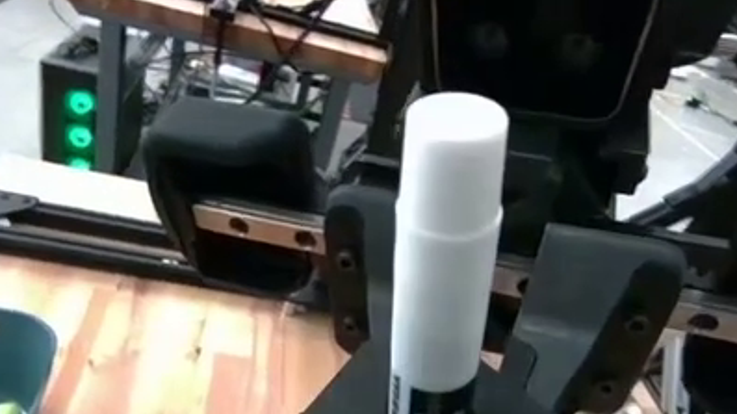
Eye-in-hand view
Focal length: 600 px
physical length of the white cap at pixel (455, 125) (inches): 0.6
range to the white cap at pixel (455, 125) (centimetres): 5.8
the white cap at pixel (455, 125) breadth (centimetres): 1.0
